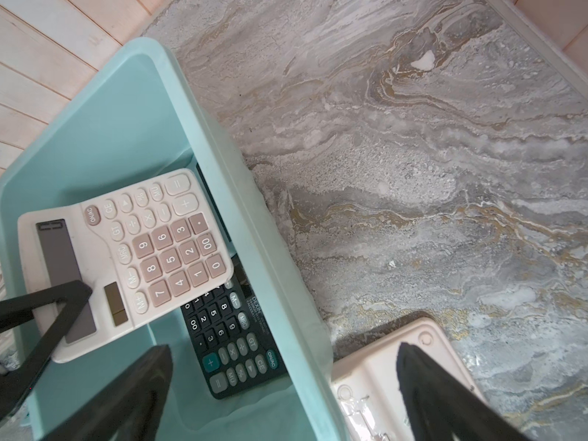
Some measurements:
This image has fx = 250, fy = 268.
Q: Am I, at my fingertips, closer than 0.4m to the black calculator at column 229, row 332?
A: yes
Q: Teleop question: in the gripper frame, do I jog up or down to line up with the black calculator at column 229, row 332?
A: down
